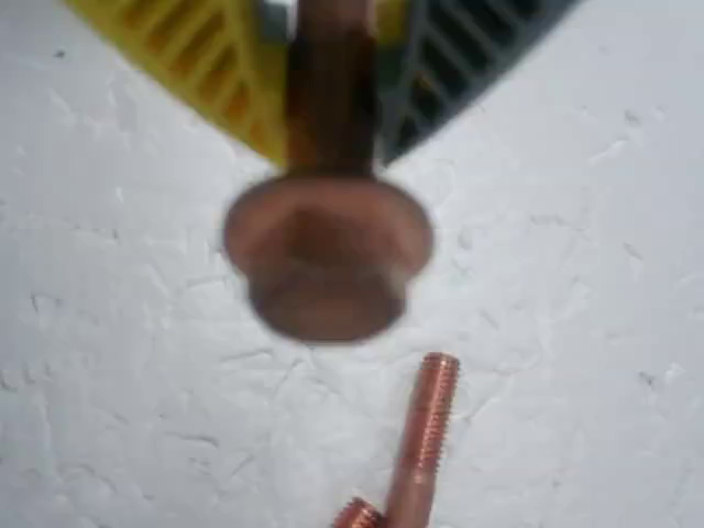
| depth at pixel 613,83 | 9 inches |
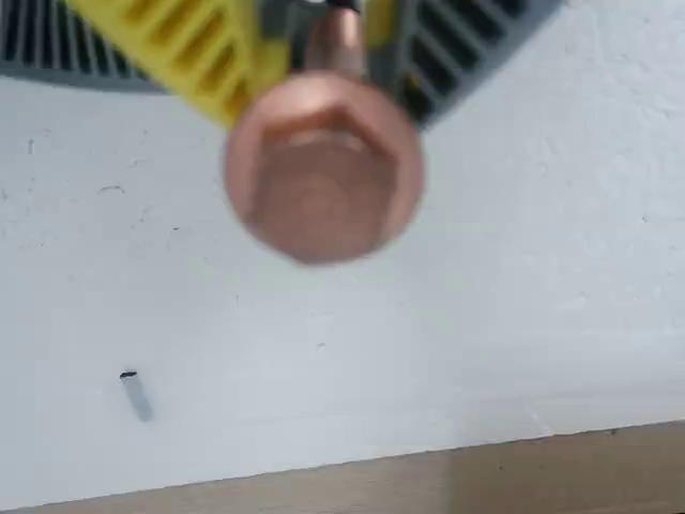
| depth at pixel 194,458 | 12 inches |
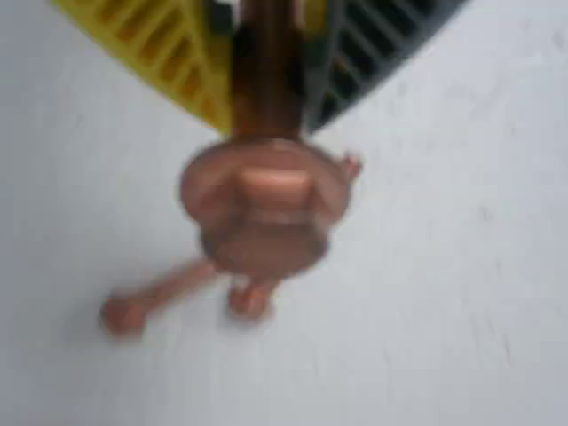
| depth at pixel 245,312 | 11 inches |
